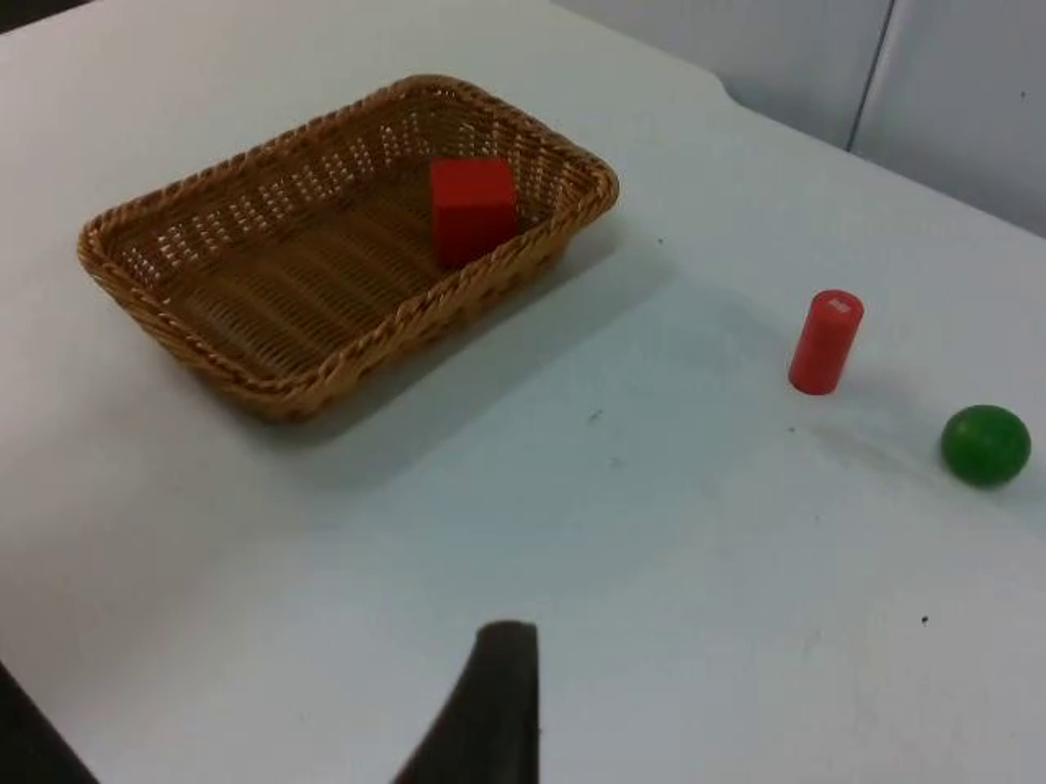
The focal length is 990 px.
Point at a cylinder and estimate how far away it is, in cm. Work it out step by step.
Position in the image: (826, 342)
Edges: (805, 394), (844, 291)
Apparent size = √((844 - 805)² + (394 - 291)²) = 110 px
Actual size ≈ 6.5 cm
Distance = focal length · actual size / apparent size = 990 · 6.5 / 110 = 58.5 cm
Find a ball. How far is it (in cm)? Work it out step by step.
Position in the image: (984, 446)
Edges: (984, 405), (984, 487)
Apparent size = 487 - 405 = 82 px
Actual size ≈ 4.4 cm
Distance = focal length · actual size / apparent size = 990 · 4.4 / 82 = 53.1 cm
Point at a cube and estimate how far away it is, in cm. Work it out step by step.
Position in the image: (476, 206)
Edges: (433, 214), (517, 211)
Apparent size = √((517 - 433)² + (214 - 211)²) = 84 px
Actual size ≈ 5.2 cm
Distance = focal length · actual size / apparent size = 990 · 5.2 / 84 = 61.3 cm
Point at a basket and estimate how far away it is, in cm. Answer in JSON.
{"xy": [443, 312], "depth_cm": 56.3}
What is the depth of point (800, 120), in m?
0.818
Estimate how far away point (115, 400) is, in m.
0.571
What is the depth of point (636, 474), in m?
0.546
